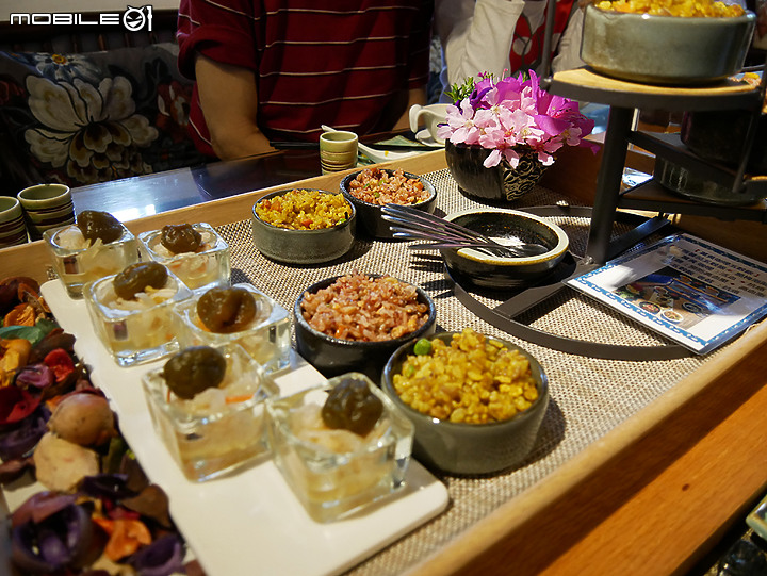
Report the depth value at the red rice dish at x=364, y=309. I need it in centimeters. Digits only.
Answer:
52.9
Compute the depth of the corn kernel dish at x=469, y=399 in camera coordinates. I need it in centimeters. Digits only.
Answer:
44.7
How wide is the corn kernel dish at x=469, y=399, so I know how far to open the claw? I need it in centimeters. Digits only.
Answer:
8.9
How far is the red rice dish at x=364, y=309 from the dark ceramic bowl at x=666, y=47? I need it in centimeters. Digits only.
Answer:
23.8
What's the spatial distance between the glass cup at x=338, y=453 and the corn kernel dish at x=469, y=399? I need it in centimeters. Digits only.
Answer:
8.0
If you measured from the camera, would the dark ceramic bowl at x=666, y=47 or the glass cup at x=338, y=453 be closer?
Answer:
glass cup
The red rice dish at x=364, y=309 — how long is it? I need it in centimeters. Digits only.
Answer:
8.1
